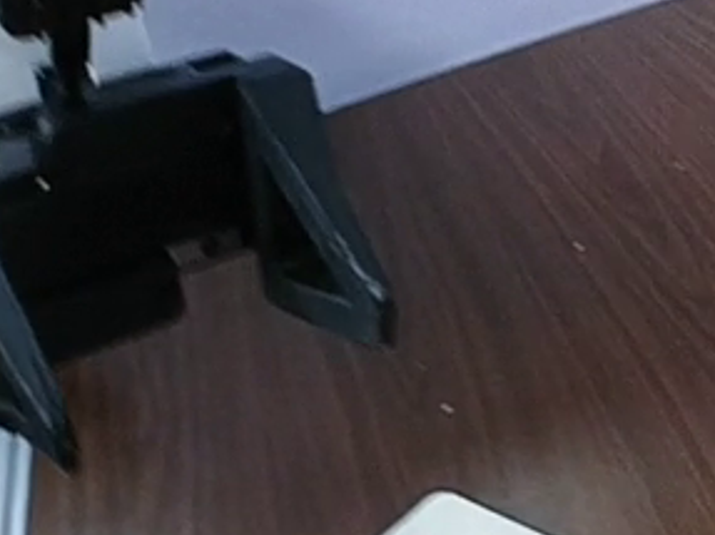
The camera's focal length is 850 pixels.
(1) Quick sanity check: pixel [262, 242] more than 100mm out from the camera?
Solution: Yep
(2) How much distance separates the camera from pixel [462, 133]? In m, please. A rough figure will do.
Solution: Pixel [462, 133] sits about 0.70m away.
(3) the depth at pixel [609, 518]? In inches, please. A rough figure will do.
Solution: It's 17in away.
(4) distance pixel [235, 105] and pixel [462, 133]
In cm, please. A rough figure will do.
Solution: Best guess: 50cm.
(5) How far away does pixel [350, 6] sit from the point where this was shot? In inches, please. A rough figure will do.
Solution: Close to 31in.
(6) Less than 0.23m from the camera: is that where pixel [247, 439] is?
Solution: Nope
